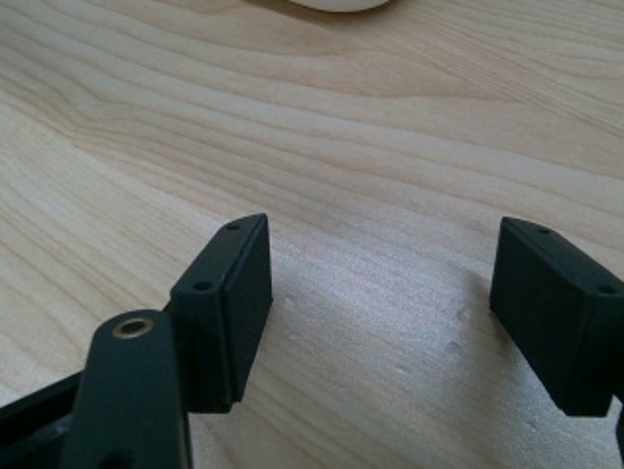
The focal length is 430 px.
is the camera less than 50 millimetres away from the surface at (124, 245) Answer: No.
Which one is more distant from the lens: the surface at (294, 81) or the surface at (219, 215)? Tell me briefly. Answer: the surface at (294, 81)
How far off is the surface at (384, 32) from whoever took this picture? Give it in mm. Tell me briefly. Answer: About 155 millimetres from the camera.
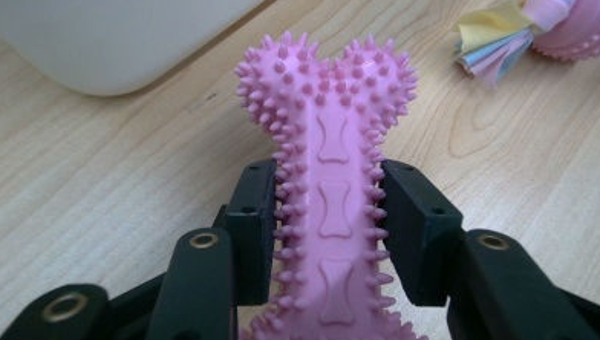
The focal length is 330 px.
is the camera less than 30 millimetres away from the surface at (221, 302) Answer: No.
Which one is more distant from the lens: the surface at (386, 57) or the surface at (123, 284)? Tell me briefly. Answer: the surface at (123, 284)
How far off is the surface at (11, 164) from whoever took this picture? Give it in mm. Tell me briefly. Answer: About 146 millimetres from the camera.
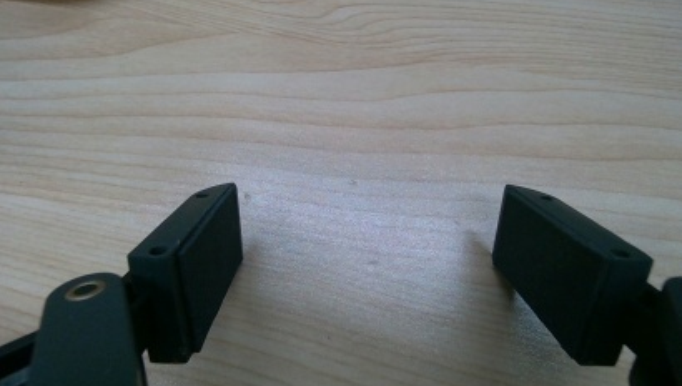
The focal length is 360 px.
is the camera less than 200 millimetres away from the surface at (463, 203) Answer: Yes.
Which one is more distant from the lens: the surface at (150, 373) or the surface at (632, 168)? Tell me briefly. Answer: the surface at (632, 168)
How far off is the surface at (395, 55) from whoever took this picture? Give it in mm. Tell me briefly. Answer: About 140 millimetres from the camera.
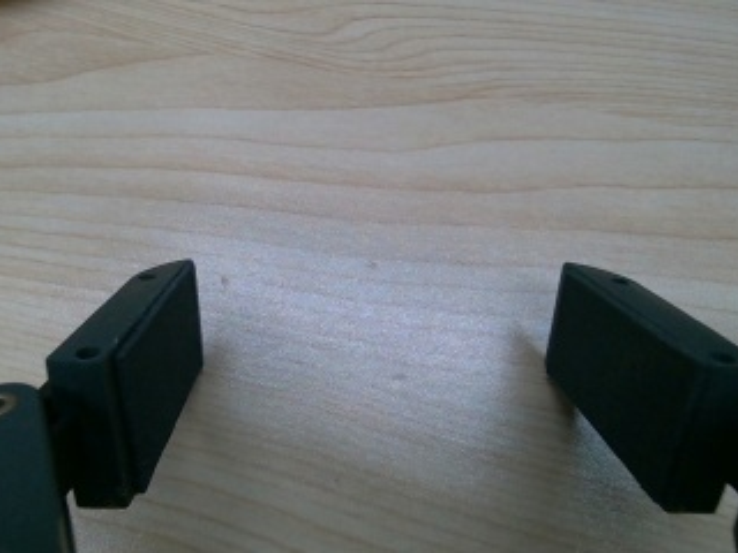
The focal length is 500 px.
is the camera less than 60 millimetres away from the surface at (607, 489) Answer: No.
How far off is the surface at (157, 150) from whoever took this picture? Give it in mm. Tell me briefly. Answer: About 125 millimetres from the camera.
